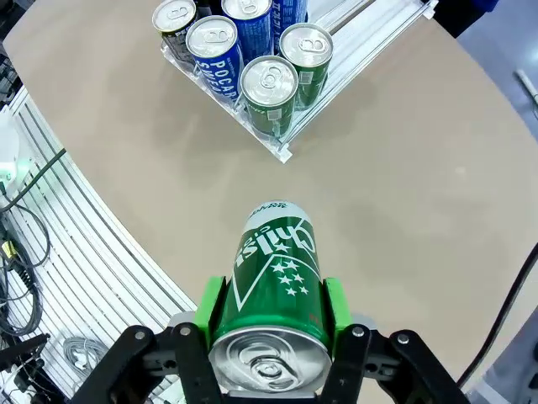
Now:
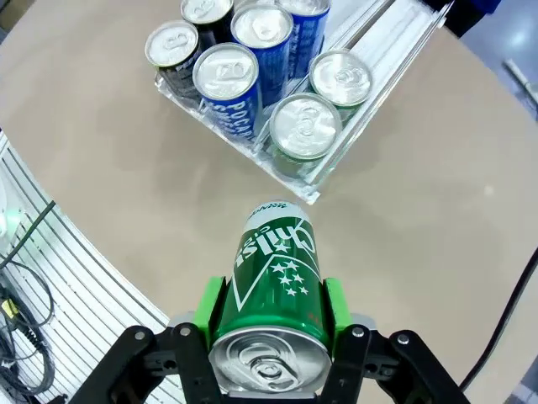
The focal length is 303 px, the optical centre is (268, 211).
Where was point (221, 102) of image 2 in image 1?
[205, 59]
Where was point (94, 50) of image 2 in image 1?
[113, 19]
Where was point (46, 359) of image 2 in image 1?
[36, 301]
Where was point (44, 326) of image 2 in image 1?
[37, 268]
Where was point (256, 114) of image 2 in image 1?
[239, 76]
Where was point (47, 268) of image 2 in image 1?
[49, 214]
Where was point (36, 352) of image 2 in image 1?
[27, 292]
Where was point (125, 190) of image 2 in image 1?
[126, 139]
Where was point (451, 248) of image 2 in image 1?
[417, 220]
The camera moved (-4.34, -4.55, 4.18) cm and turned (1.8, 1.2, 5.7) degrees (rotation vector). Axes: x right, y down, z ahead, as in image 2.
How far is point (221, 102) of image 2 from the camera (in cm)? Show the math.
Same point in image 1: (205, 59)
Lens distortion: too large to triangulate
Depth ≈ 22.4 cm
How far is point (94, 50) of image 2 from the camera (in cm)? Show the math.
Same point in image 1: (113, 19)
Lens distortion: too large to triangulate
Depth ≈ 36.9 cm
